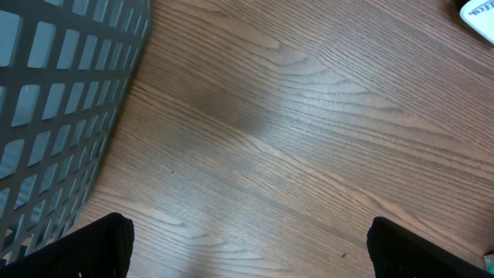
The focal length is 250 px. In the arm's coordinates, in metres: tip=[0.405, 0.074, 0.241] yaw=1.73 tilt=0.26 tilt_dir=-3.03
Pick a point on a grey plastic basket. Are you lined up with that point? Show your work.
Grey plastic basket: at (72, 41)
Going straight down, the gripper lands at: (245, 128)
Offset right in the picture ≈ -0.112 m
Offset up in the picture ≈ 0.082 m
Picture right, in the arm's axes = (cos(yaw), sin(yaw)) = (cos(1.73), sin(1.73)) = (-0.159, 0.987)
Picture up, in the arm's axes = (-sin(yaw), cos(yaw)) = (-0.987, -0.159)
Move = offset right * picture right + offset up * picture up = -0.112 * (-0.159, 0.987) + 0.082 * (-0.987, -0.159) = (-0.063, -0.124) m
New position = tip + move = (0.405, 0.074) + (-0.063, -0.124) = (0.342, -0.050) m
Length of the move = sqrt((-0.063)^2 + (-0.124)^2) = 0.139 m
Lined up (within 0.02 m)? 0.139 >= 0.02, so no
